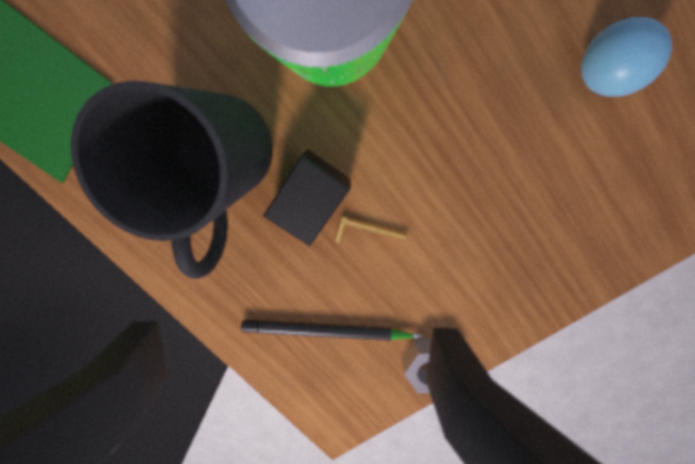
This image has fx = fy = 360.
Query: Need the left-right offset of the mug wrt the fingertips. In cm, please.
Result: Probably 9.6 cm left.
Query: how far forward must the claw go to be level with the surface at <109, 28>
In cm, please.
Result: Something like 16.5 cm.
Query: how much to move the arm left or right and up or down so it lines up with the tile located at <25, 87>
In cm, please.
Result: Needs 19.5 cm left and 8.6 cm up to point at the tile located at <25, 87>.
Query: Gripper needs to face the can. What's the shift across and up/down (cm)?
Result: That's 0.8 cm right and 10.5 cm up.
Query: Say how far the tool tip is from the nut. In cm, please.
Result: About 18.8 cm straight-line.
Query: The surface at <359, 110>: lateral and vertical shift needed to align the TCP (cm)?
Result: Approximately 2.9 cm right and 7.2 cm up.
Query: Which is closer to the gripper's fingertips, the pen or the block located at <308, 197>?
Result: That's the block.
